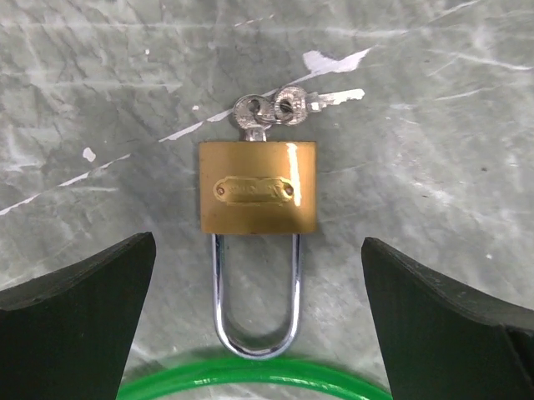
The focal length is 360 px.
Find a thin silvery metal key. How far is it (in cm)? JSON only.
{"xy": [296, 102], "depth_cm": 18.1}
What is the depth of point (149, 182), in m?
0.19
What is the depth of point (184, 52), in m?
0.18
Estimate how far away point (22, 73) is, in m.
0.18
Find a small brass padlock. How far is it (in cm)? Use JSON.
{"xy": [257, 172], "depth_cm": 17.2}
